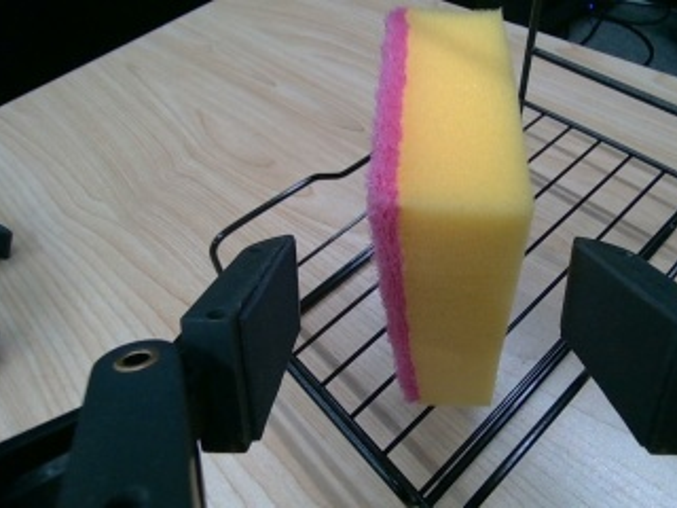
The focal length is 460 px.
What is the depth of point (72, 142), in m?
0.344
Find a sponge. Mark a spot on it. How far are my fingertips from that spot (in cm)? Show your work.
Where the fingertips would meet: pixel (431, 280), depth ≈ 11.2 cm
Sponge: pixel (453, 200), depth ≈ 7.9 cm
Forward = object depth − fingertip depth = 7.9 − 11.2 = -3.3 cm
Right of the fingertips ≈ 0.1 cm
Down from the fingertips ≈ -1.6 cm
Straight-line distance = √(forward² + right² + down²) = √((-3.3)² + 0.1² + (-1.6)²) = 3.7 cm
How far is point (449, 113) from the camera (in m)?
0.091
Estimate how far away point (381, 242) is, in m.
0.087
